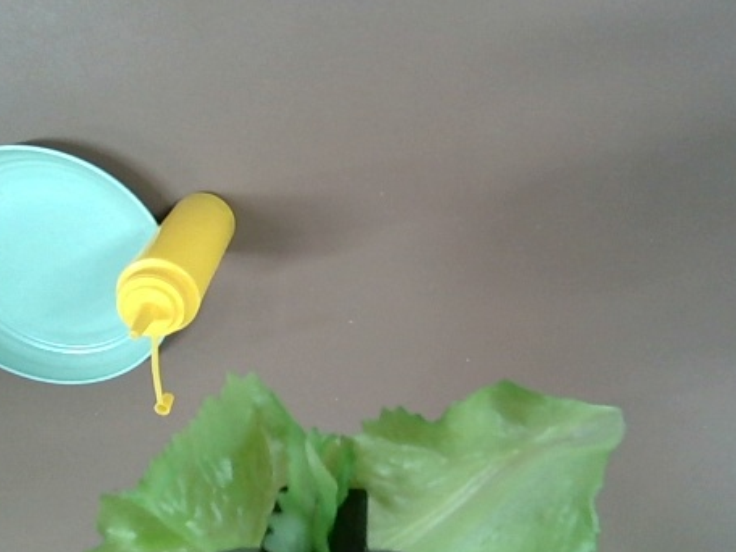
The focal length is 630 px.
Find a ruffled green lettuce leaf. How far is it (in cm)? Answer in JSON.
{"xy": [493, 475], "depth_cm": 15.5}
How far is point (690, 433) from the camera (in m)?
0.585
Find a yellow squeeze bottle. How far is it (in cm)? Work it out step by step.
Location: (178, 281)
Edges: (118, 279), (199, 308)
Span in pixels = √((199 - 118)² + (308 - 279)²) = 86 px
Physical span ≈ 4.7 cm
Depth = focal length · physical span / span in pixels = 630 · 4.7 / 86 = 34.4 cm
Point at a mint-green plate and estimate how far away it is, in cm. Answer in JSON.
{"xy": [10, 255], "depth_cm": 48.5}
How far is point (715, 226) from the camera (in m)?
0.489
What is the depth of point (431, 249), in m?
0.493
